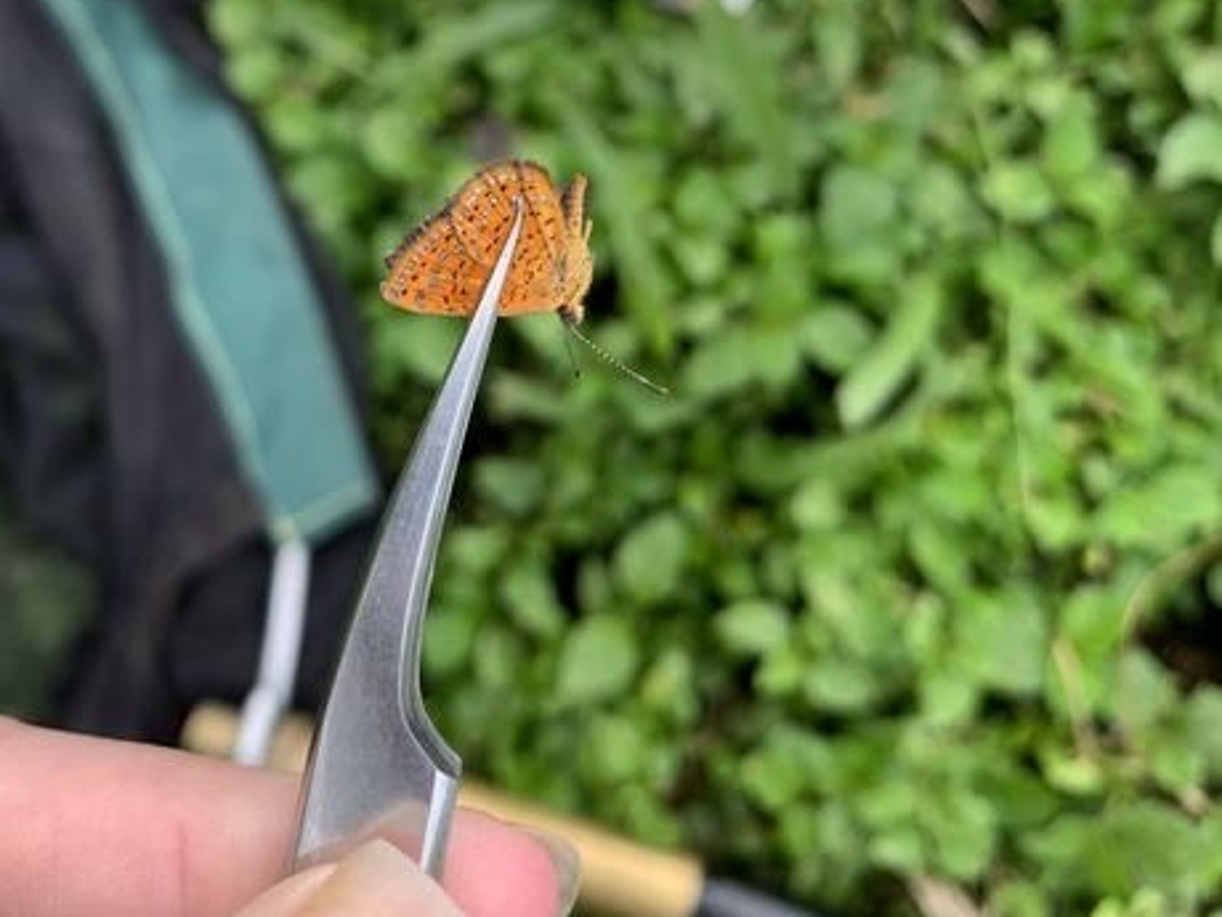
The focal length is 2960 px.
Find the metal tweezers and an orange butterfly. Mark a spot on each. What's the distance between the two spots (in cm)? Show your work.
Metal tweezers: at (383, 649), depth ≈ 21.4 cm
Orange butterfly: at (479, 243), depth ≈ 20.7 cm
Gap across the image ≈ 3.0 cm
Depth gap = 21.4 − 20.7 = 0.7 cm
Distance = √(gap across the image² + depth gap²) = √(3.0² + 0.7²) = 3.1 cm
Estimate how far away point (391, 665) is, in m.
0.214
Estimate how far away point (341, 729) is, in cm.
21.9
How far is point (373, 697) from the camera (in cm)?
21.7
